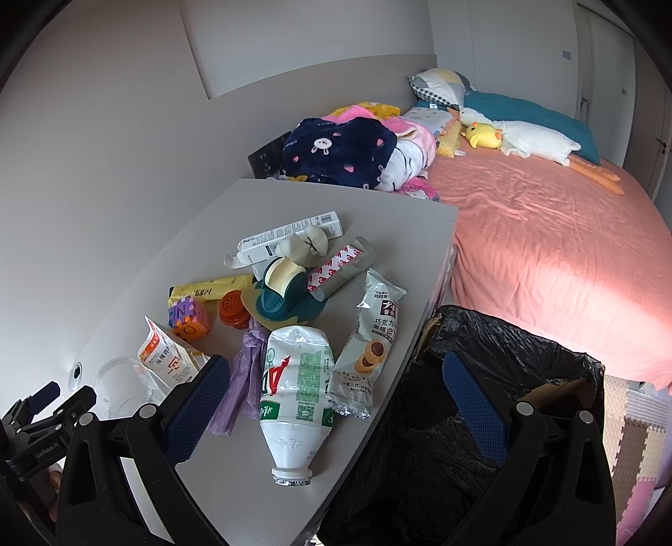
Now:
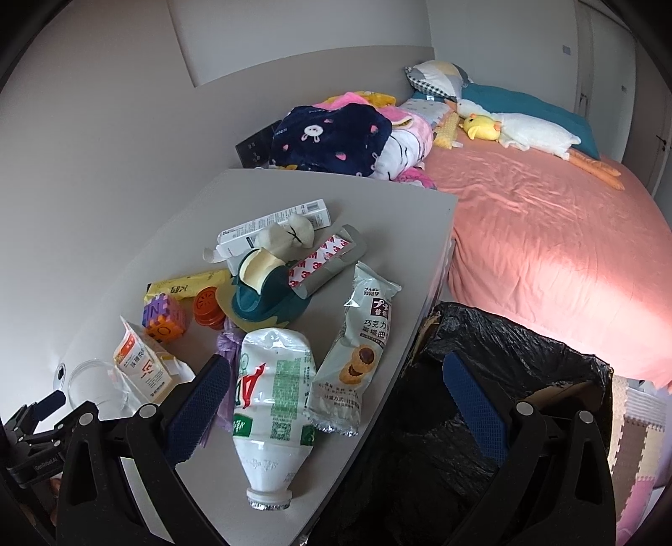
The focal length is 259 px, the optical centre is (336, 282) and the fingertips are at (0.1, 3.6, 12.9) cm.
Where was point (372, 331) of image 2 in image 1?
[382, 328]
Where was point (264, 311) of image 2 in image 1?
[287, 312]
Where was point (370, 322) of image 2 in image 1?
[380, 321]
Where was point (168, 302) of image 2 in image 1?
[194, 304]
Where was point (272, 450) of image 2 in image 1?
[297, 429]
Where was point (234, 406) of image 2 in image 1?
[261, 394]
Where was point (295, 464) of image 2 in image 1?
[317, 442]
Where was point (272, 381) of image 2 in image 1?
[297, 371]
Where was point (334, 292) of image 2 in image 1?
[348, 295]
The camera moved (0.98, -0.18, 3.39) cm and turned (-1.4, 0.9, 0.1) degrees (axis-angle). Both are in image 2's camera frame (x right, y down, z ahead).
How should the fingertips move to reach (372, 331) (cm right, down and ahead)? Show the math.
Match in image 1: (382, 328)
Lens distortion: too large to triangulate
Depth ≈ 20.0 cm
Right of the camera ≈ 2.9 cm
Down from the camera ≈ 3.9 cm
Offset = (right, down, depth) − fingertips = (2.9, 3.9, 20.0) − (0.1, 3.6, 12.9) = (2.8, 0.3, 7.1) cm
Between the fingers? no
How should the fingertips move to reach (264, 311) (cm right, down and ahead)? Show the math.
Match in image 1: (287, 312)
Lens distortion: small
Without the rotation = (287, 312) rotated by (1.4, -0.9, -0.1) degrees = (283, 306)
Parallax in x = 283 − 264 = 19 px
Pixels from centre = 283 − 336 = -53 px
Depth = (focal length × move right − pixels from centre × move ahead) ÷ parallax = (259 × 0.98 − (-53) × 3.39) ÷ 19 = (253.82 − (-179.67)) ÷ 19 = 433.49 ÷ 19 = 22.8 cm
Right of the camera ≈ -6.5 cm
Down from the camera ≈ 2.7 cm
Offset = (right, down, depth) − fingertips = (-6.5, 2.7, 22.8) − (0.1, 3.6, 12.9) = (-6.6, -0.9, 9.9) cm
Between the fingers? no
